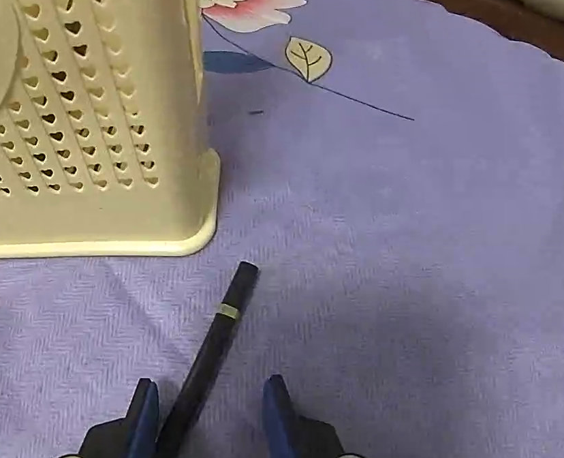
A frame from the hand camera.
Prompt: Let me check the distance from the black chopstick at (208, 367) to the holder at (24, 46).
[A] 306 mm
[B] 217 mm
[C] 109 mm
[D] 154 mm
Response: [C]

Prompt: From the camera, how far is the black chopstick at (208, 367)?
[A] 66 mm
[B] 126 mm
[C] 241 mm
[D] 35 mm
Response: [B]

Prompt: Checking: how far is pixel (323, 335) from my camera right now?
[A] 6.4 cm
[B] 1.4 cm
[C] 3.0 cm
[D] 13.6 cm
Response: [D]

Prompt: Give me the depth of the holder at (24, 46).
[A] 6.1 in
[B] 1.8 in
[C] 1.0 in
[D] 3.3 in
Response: [D]

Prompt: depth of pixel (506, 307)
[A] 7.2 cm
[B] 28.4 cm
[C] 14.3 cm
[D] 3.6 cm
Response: [C]

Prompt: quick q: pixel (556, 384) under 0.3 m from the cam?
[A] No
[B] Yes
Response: [B]

